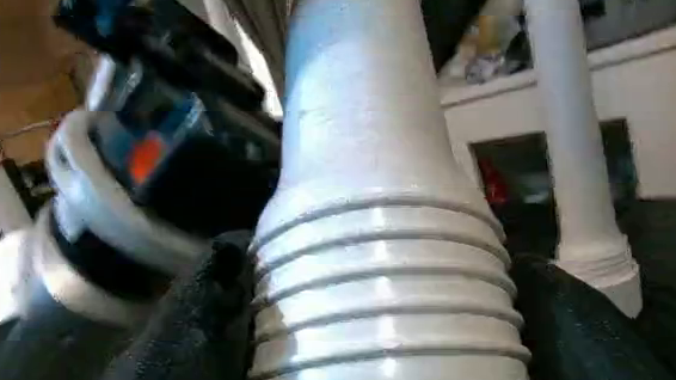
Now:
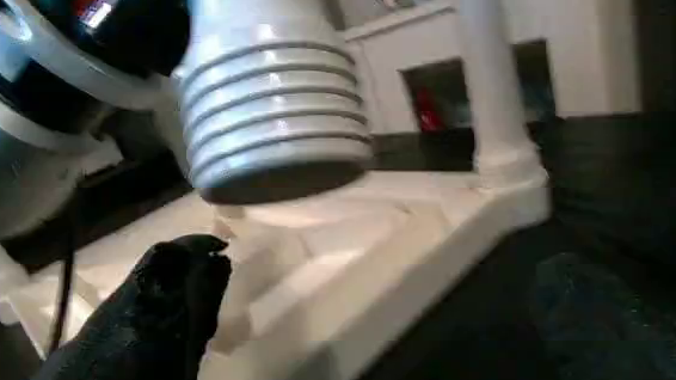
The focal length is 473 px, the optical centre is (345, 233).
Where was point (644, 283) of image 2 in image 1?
out of view
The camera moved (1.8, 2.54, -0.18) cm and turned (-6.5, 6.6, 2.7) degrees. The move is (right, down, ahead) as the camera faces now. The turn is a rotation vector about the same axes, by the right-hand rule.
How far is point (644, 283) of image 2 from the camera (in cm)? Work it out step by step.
Same point in image 1: out of view, so can't triangulate
Depth ~ 26.8 cm
